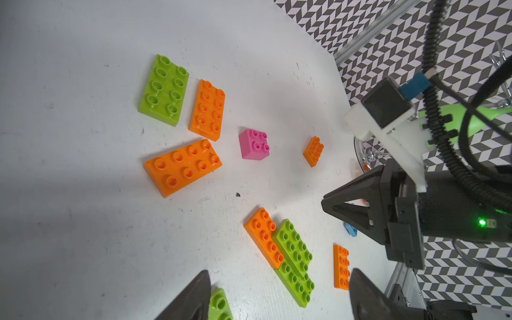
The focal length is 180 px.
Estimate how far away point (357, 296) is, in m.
0.083
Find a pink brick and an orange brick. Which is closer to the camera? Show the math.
Pink brick: pixel (255, 148), depth ≈ 22.2 cm
Orange brick: pixel (175, 169), depth ≈ 16.2 cm
Compare the depths: 16.2 < 22.2
Closer: orange brick
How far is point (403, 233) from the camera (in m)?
0.143
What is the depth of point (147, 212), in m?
0.147
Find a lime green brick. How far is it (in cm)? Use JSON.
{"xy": [164, 92], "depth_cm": 17.4}
